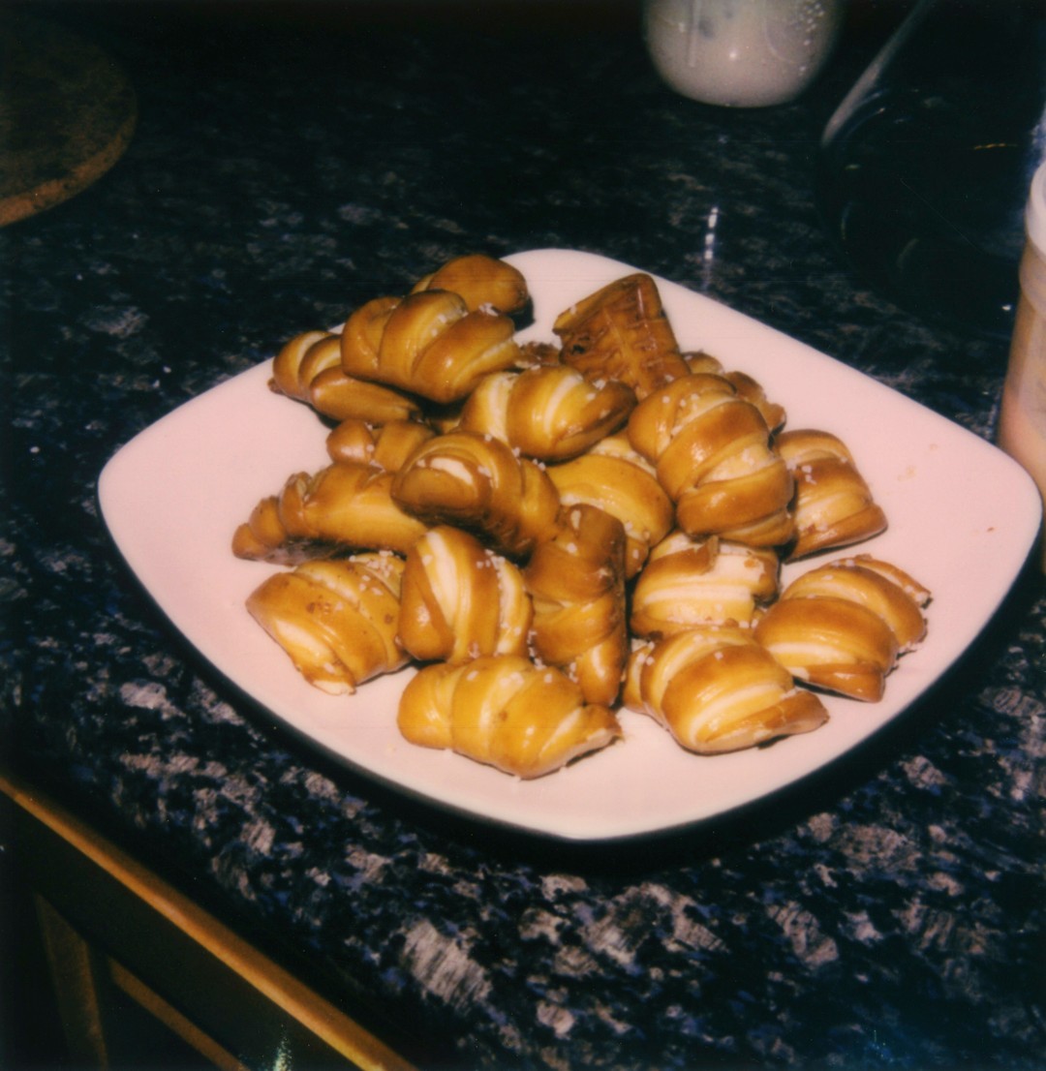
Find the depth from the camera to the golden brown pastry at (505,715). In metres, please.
0.455 metres
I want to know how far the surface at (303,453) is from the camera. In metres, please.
0.574 metres
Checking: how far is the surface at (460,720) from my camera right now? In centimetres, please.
45.8 centimetres
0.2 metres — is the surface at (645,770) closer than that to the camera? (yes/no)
no
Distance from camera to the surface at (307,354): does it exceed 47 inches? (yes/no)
no
